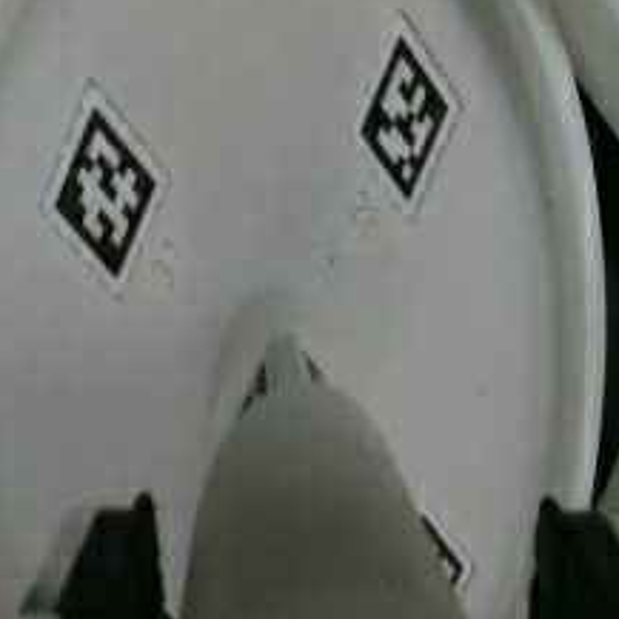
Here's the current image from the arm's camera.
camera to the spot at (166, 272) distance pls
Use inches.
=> The spot at (166, 272) sits about 5.2 in away.
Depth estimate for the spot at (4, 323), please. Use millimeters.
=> About 128 mm from the camera.
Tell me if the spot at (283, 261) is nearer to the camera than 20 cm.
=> yes
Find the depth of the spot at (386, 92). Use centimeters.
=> I'd say 13.4 cm.
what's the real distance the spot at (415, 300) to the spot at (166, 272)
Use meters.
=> The distance is about 0.077 m.
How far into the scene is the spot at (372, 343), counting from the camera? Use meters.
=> Maybe 0.144 m.
